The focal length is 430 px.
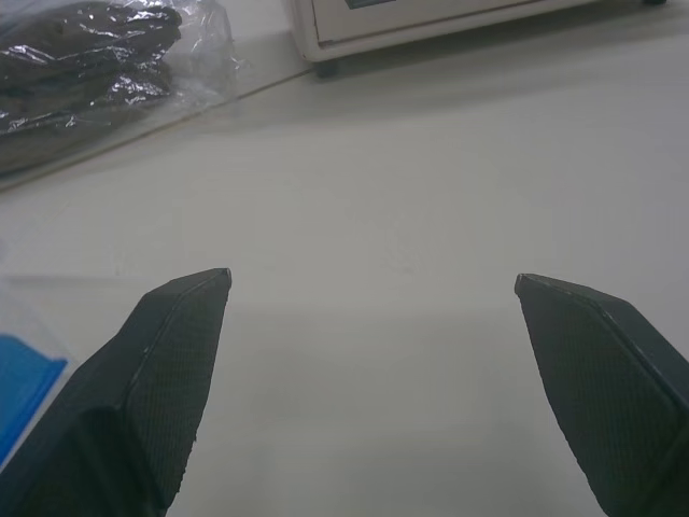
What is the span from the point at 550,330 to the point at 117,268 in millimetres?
184

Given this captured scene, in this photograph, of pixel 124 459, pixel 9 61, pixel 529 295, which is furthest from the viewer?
pixel 9 61

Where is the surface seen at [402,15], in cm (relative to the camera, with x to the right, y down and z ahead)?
(3.7, -15.7, 27.0)

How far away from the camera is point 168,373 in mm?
67

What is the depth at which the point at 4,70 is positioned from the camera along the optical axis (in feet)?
0.856

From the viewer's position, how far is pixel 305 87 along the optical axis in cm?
31.7

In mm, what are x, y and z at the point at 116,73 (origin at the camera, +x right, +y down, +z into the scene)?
(-145, -119, 267)

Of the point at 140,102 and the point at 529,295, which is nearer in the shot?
the point at 529,295

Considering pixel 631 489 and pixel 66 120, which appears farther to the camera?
pixel 66 120

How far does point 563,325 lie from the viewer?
0.269 feet

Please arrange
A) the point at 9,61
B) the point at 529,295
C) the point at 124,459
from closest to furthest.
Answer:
the point at 124,459
the point at 529,295
the point at 9,61

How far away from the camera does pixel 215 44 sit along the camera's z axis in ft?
0.967

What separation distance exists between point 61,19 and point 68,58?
0.032 metres

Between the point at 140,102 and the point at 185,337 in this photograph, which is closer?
the point at 185,337

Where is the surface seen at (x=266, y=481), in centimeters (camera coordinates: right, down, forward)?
(-1.5, 4.3, 8.1)

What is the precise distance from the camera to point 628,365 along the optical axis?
6.4cm

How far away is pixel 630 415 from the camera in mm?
63

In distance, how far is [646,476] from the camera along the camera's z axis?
6.1 cm

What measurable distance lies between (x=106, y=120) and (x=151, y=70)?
0.044m

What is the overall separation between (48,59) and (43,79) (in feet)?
0.040

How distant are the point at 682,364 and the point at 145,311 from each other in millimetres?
83

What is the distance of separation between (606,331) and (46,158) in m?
0.329

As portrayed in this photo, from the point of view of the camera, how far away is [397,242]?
183mm
